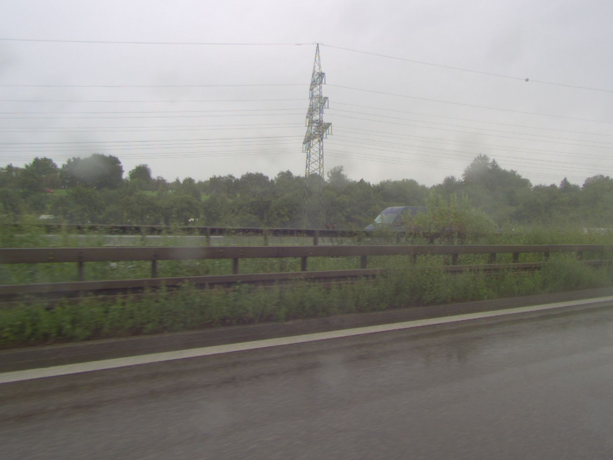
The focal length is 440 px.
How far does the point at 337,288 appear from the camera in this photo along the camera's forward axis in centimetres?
752

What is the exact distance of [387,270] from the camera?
8.13 meters

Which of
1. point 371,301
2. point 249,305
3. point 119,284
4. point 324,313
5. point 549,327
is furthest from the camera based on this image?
point 549,327

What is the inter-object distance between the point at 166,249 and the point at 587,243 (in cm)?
1183

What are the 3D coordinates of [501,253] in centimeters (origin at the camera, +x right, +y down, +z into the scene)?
(491, 56, 1119)

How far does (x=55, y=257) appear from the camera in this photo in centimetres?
572

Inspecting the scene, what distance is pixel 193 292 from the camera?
613 cm

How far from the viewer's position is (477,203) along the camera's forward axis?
12874 millimetres

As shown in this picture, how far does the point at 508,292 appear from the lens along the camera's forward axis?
9.90 meters

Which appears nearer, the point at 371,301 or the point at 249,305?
the point at 249,305

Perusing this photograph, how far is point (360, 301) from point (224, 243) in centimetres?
264

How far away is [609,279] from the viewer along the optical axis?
40.6ft

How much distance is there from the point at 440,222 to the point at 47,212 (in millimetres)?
9413

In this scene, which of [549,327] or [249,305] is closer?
[249,305]

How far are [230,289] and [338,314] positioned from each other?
74.6 inches

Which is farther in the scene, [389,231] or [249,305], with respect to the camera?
[389,231]

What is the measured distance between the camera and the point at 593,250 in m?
12.6

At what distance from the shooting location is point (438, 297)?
28.3ft

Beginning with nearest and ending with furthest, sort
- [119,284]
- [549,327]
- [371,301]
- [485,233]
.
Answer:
[119,284], [371,301], [549,327], [485,233]

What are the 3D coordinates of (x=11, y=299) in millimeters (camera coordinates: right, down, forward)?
(-3512, 792, 5134)

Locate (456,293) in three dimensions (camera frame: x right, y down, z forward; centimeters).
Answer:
(303, 124, 896)

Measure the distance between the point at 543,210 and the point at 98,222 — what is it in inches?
2256

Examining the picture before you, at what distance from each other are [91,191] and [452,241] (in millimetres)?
78893
